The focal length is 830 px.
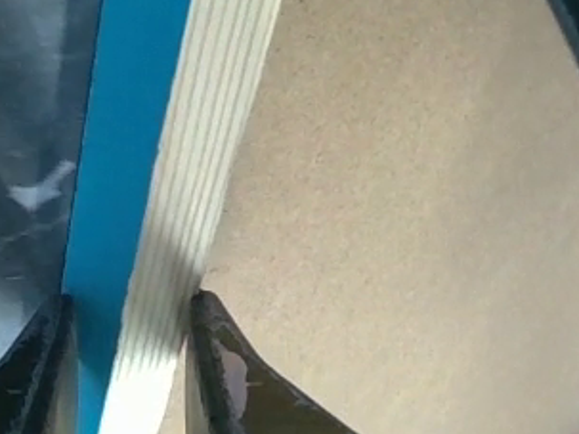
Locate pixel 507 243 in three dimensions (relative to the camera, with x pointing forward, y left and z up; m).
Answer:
(0.235, -0.057, -0.007)

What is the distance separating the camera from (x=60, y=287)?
14.7 centimetres

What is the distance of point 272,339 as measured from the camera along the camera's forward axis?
0.623ft

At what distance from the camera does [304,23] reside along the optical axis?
13.3cm

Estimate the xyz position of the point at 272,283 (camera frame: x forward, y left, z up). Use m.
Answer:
(0.175, 0.004, -0.014)

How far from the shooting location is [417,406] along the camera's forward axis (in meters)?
0.273

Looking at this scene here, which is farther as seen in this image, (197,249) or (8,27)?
(197,249)

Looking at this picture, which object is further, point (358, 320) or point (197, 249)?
point (358, 320)

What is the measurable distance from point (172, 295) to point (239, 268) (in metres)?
0.026

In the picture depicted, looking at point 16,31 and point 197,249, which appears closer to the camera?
point 16,31

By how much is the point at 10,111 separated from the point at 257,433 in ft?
0.198

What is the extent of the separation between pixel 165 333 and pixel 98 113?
0.034 metres

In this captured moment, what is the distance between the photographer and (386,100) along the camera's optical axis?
15.9 centimetres

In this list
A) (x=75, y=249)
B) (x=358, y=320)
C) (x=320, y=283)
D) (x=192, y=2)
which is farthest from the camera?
(x=358, y=320)

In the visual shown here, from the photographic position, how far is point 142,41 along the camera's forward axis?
4.31 inches

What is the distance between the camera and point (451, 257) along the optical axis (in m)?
0.218

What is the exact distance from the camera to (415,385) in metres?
0.260

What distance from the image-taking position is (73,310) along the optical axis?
14.1 cm

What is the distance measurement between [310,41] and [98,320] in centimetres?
5.6

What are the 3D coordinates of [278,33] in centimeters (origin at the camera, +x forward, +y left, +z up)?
(13.1, 0.2, 2.9)

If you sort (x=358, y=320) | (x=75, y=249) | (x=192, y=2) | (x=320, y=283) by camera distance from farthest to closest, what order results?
(x=358, y=320)
(x=320, y=283)
(x=75, y=249)
(x=192, y=2)

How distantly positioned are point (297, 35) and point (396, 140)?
44 mm
